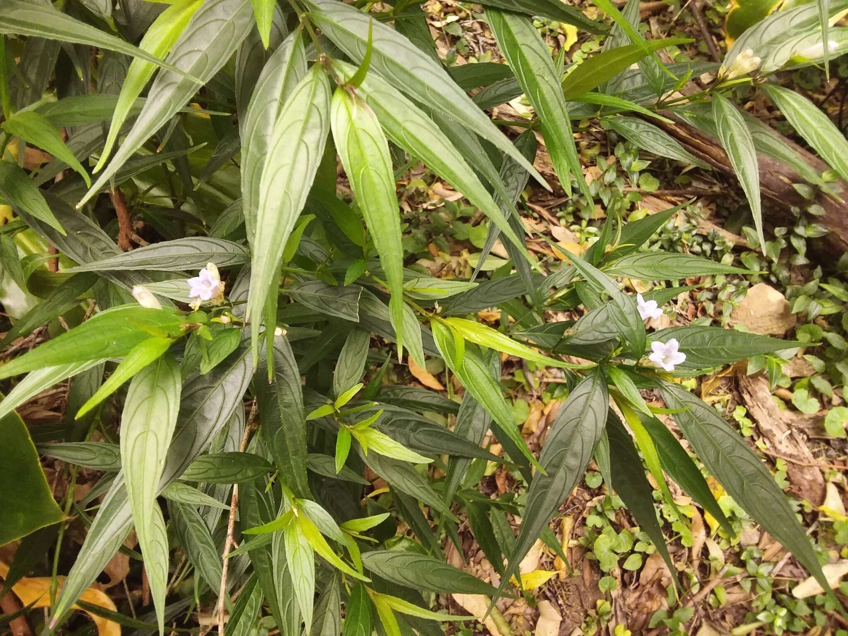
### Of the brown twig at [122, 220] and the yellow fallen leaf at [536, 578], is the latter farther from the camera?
Yes

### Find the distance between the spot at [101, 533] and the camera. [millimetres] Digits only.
293

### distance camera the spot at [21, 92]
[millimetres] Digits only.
368

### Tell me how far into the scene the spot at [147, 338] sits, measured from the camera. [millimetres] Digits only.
273

